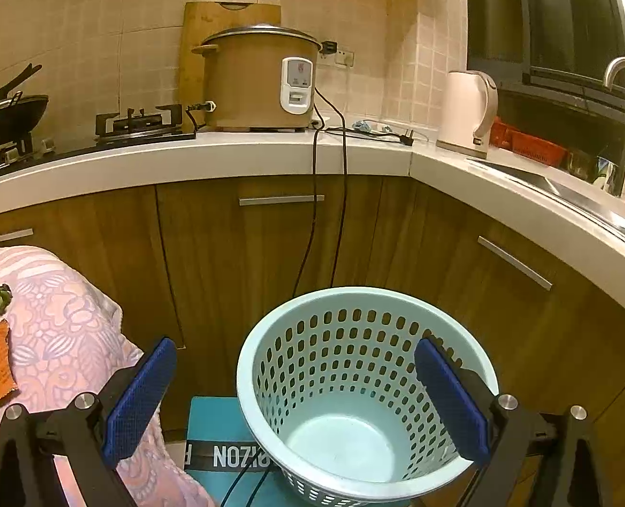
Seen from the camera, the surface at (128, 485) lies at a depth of one hundred fifteen millimetres.
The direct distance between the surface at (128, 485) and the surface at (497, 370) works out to four hundred eighty-nine millimetres.
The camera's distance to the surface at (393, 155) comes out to four hundred ninety-one millimetres.
